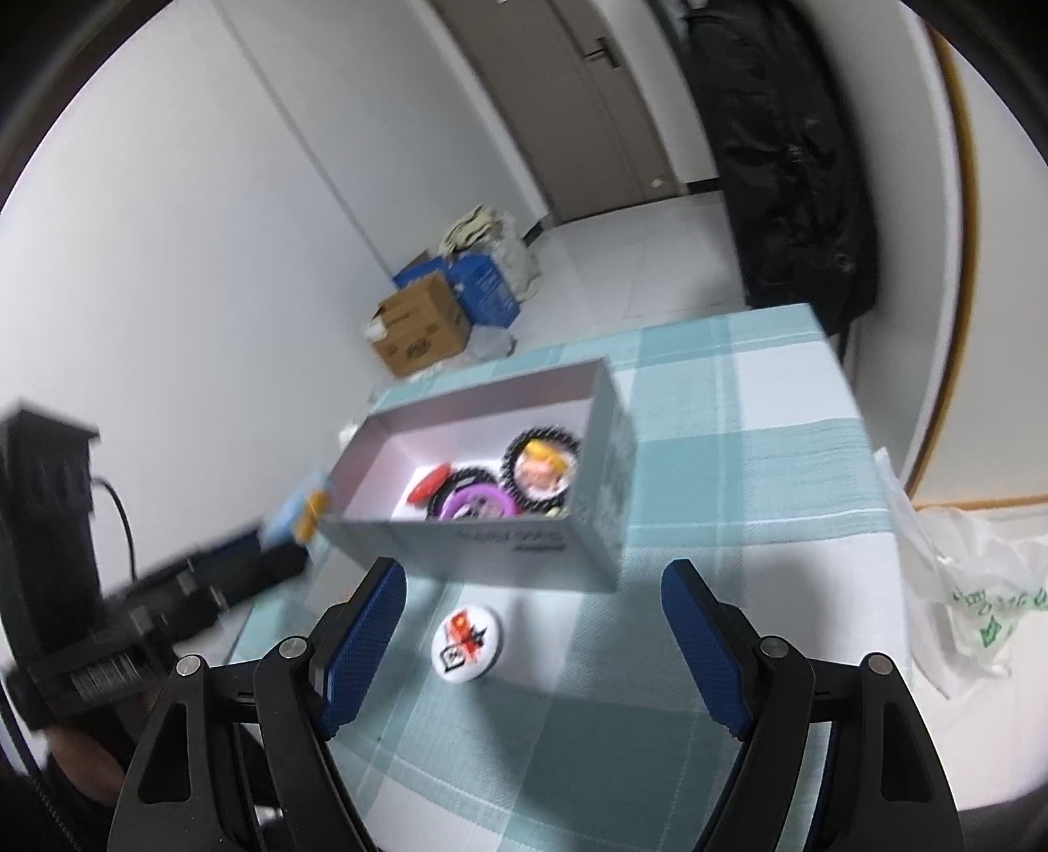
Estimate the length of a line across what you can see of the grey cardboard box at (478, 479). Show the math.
Physical size ≈ 11.2 cm
Endpoints: (471, 582), (485, 383)
Size in pixels = √((485 − 471)² + (582 − 383)²) = 199 px
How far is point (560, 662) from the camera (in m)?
0.16
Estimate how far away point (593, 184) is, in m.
2.00
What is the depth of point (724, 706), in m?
0.06
